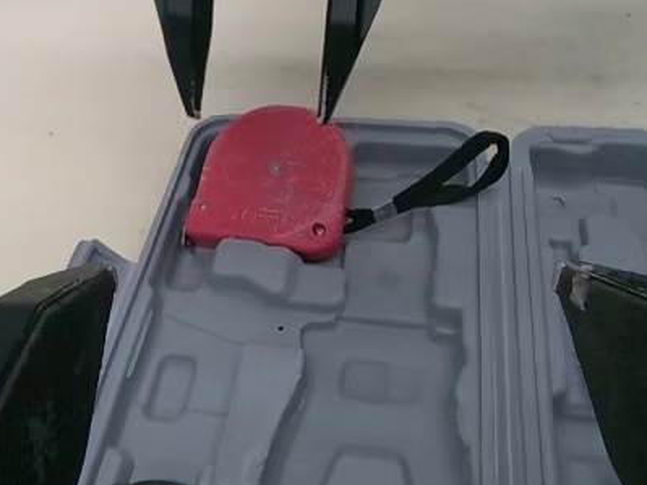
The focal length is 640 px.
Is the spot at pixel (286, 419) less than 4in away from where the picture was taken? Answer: no
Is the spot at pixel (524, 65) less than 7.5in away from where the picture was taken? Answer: no
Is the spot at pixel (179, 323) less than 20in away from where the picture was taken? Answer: yes
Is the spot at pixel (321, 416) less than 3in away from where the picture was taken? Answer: no
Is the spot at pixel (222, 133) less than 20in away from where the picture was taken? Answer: yes
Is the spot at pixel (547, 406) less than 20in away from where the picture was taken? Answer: yes
